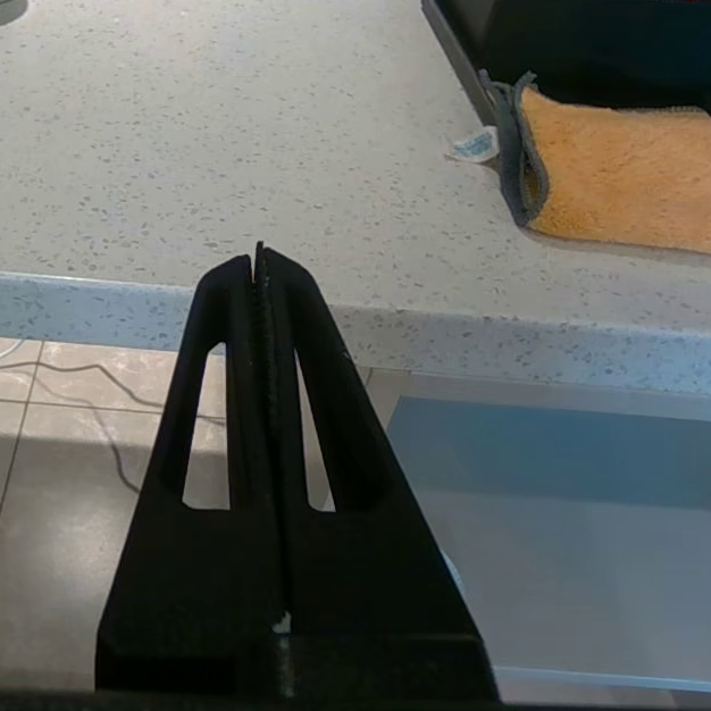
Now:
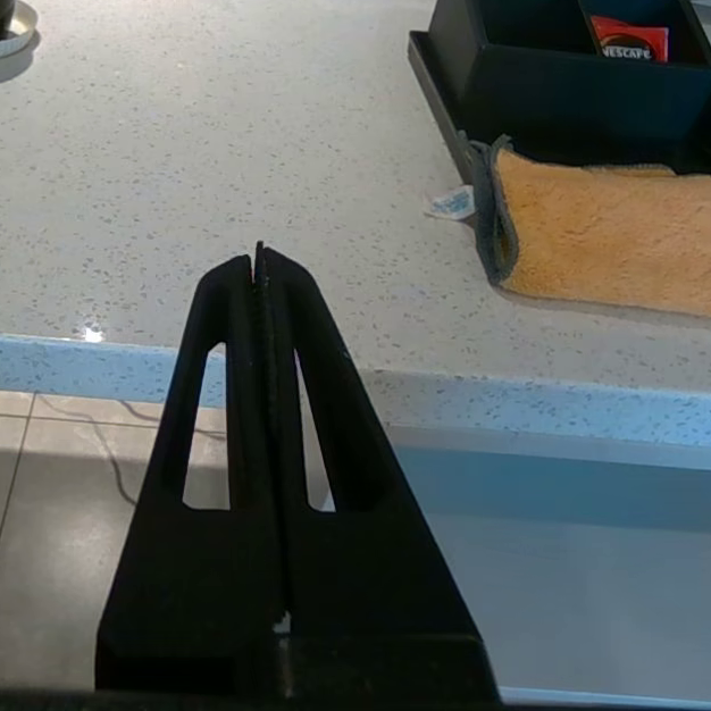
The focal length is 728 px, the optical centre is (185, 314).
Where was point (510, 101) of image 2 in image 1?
[533, 43]
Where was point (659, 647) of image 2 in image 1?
[682, 629]
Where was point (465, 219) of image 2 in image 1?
[487, 162]
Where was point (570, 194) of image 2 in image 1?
[602, 132]
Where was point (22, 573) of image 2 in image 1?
[20, 560]
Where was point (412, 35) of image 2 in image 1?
out of view
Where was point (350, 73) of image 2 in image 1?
[361, 21]
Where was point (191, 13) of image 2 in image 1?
out of view
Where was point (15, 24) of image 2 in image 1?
out of view
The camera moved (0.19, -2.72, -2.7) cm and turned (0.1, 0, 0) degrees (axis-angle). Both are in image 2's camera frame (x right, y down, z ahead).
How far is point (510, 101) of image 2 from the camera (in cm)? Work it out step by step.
Match in image 1: (533, 43)
Lens distortion: small
Corrected for the turn = (533, 43) rotated by (-0.1, 0, 0) degrees = (533, 44)
Disparity in y = 44 - 101 = -57 px
Pixels from centre = 44 - 314 = -270 px
Depth = (focal length × move down - pixels from centre × move ahead) / disparity = (728 × (-2.72) - (-270) × (-2.7)) / (-57) = (-1980.16 - 729) / (-57) = -2709.16 / (-57) = 47.5 cm
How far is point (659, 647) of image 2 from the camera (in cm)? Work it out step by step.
Match in image 1: (682, 629)
Lens distortion: too large to triangulate
Estimated depth ≈ 65.1 cm
